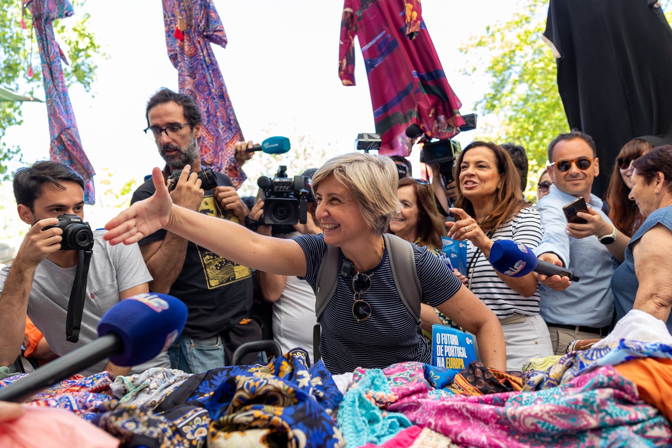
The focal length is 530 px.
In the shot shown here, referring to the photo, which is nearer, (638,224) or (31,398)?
(31,398)

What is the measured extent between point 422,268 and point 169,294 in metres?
1.65

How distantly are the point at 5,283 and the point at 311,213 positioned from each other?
1.94 metres

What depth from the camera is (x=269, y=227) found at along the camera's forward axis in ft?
11.7

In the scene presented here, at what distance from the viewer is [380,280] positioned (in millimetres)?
2392

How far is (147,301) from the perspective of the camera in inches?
47.0

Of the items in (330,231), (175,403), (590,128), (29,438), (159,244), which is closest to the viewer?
(29,438)

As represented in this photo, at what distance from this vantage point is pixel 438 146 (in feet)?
13.1

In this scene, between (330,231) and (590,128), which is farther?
(590,128)

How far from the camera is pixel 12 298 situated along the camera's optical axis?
2441mm

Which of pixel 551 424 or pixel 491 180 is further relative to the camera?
pixel 491 180

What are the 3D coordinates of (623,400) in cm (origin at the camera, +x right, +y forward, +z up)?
(67, 123, -41)

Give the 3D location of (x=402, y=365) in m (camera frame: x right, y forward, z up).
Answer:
(0.23, 1.82, -0.49)

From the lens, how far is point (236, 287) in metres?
3.30

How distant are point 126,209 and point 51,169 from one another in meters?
1.08

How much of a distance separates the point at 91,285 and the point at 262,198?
120 centimetres

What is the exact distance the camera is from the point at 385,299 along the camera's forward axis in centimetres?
237

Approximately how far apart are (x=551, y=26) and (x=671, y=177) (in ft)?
6.35

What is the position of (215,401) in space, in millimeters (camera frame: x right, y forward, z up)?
(-332, 1458, -490)

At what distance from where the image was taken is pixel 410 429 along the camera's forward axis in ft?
4.62

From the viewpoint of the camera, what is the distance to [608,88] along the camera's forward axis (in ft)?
12.4

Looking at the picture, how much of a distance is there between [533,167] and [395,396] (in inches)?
558

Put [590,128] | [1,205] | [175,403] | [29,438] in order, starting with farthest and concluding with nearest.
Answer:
[1,205] > [590,128] > [175,403] > [29,438]
